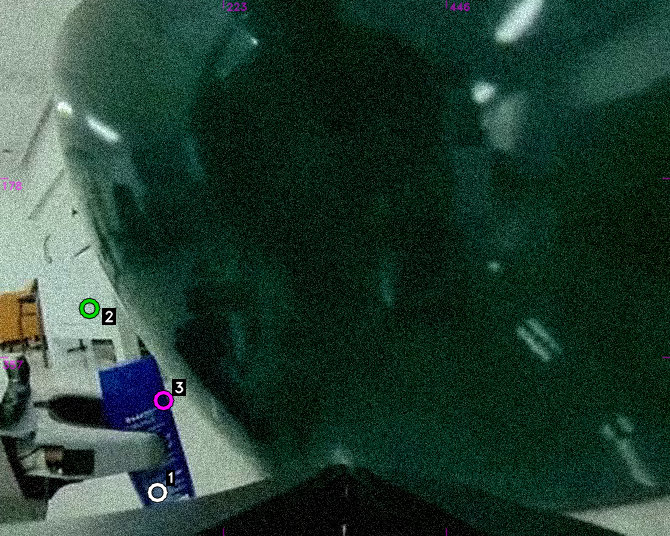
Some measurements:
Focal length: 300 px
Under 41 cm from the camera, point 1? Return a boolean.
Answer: True
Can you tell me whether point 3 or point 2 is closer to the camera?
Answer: Point 3.
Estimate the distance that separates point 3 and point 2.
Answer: 81.7 cm.
